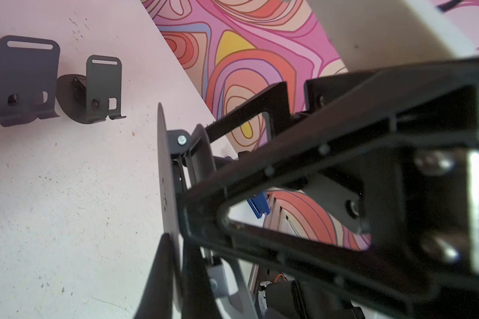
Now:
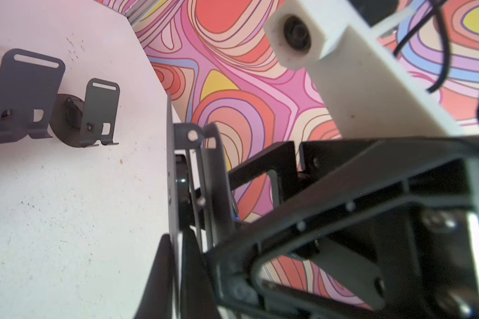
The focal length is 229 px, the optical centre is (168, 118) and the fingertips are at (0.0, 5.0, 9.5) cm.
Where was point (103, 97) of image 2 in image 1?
[105, 73]
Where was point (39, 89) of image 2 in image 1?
[39, 72]
